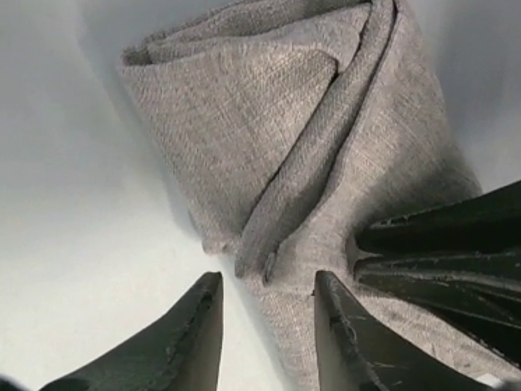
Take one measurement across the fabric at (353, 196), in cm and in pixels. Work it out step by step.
Actual size ≈ 9.0 cm
Edges: (215, 252), (460, 154)
Apparent size = sqrt((460 - 215)^2 + (252 - 154)^2) = 264 px
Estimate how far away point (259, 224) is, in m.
0.152
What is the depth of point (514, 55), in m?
0.202
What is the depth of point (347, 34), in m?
0.140
